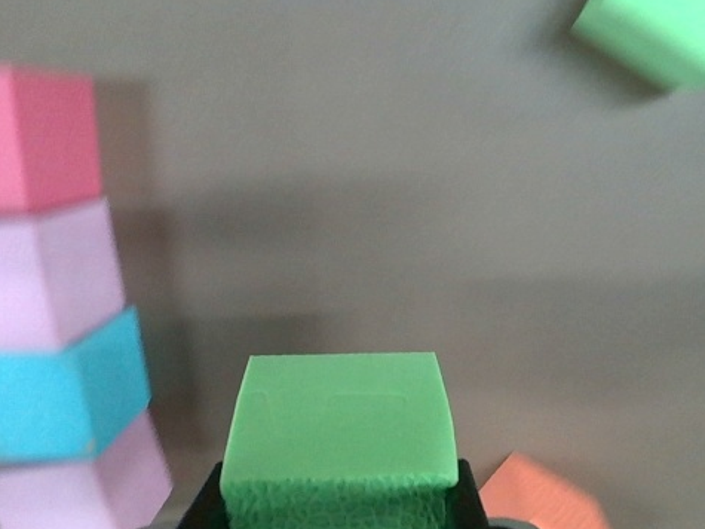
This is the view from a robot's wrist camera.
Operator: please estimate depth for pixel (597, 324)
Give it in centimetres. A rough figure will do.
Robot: I'd say 29 cm.
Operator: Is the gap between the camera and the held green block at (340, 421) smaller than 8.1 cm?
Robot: Nope.
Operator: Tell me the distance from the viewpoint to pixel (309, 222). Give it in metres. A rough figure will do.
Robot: I'd estimate 0.30 m.
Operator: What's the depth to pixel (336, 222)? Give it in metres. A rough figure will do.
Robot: About 0.29 m.
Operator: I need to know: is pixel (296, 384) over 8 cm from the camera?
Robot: Yep.
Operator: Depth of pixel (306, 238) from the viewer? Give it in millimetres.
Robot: Looks like 299 mm.
